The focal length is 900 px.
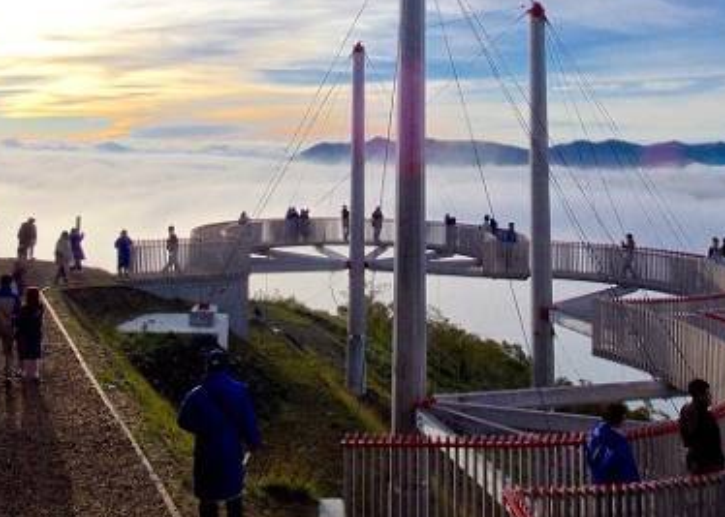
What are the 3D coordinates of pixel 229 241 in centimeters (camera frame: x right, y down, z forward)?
(-432, -62, 3000)

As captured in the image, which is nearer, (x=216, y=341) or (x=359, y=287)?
(x=216, y=341)

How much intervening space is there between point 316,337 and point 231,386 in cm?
3119

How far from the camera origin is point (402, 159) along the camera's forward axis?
13.7m

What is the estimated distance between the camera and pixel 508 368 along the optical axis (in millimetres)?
47038

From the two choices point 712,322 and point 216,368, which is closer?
point 216,368

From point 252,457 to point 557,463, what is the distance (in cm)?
872

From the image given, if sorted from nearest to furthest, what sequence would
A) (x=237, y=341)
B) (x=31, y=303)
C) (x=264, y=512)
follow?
(x=264, y=512) → (x=31, y=303) → (x=237, y=341)

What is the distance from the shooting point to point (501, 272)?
95.4 ft

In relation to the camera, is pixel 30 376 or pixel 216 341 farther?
pixel 216 341

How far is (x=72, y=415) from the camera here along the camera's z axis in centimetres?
1332

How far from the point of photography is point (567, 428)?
16268mm

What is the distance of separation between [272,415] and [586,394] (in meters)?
8.84

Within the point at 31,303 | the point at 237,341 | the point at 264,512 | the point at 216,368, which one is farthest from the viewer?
the point at 237,341

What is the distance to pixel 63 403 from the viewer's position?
1390cm

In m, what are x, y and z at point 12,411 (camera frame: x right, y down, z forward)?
(-4.87, 2.10, 13.27)

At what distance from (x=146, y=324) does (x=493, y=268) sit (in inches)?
455

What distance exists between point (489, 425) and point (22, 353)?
739cm

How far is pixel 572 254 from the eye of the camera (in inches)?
1095

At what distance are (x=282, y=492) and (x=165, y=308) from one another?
50.0 ft

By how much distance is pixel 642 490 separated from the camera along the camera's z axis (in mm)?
8501

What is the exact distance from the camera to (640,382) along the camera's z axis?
18751mm

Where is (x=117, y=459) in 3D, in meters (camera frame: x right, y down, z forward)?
(-2.96, 2.42, 11.54)
